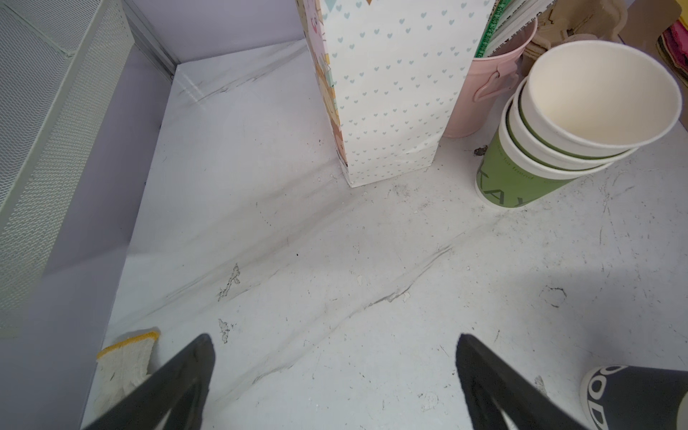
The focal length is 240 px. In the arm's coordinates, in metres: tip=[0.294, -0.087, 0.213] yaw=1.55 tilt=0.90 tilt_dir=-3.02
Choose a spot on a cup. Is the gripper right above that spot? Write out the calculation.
Cup: pixel (600, 97)
Going straight down, the gripper lands at: (365, 337)
Offset right in the picture ≈ 0.202 m
Offset up in the picture ≈ 0.161 m
Picture right, in the arm's axes = (cos(yaw), sin(yaw)) = (cos(1.55), sin(1.55)) = (0.021, 1.000)
Picture up, in the arm's axes = (-sin(yaw), cos(yaw)) = (-1.000, 0.021)
Move = offset right × picture right + offset up × picture up = 0.202 × (0.021, 1.000) + 0.161 × (-1.000, 0.021) = (-0.157, 0.205) m
New position = tip + move = (0.294, -0.087) + (-0.157, 0.205) = (0.137, 0.118) m
Length of the move = √((-0.157)² + 0.205²) = 0.258 m
Lined up (within 0.02 m)? 0.258 ≥ 0.02, so no
